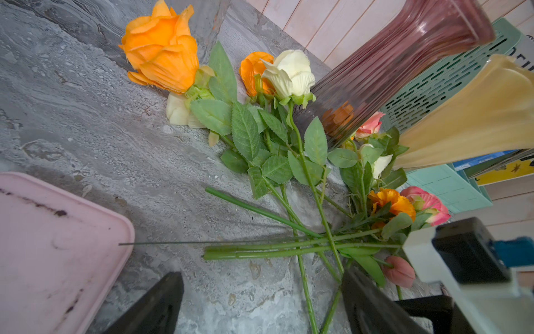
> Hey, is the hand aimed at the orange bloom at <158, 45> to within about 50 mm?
no
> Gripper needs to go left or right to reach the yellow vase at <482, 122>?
The lateral correction needed for the yellow vase at <482, 122> is to the right.
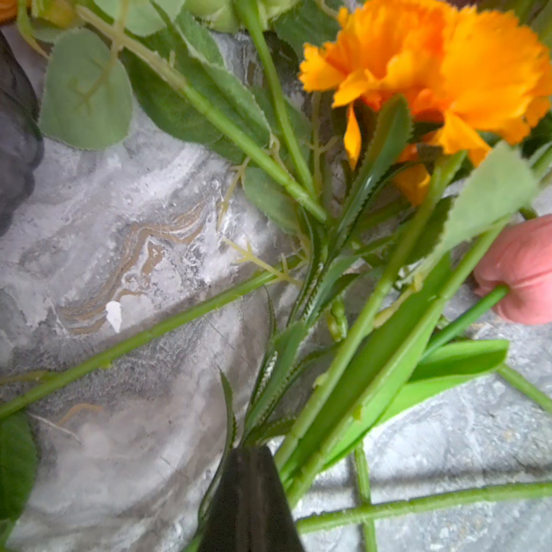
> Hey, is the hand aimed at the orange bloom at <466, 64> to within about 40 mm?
no
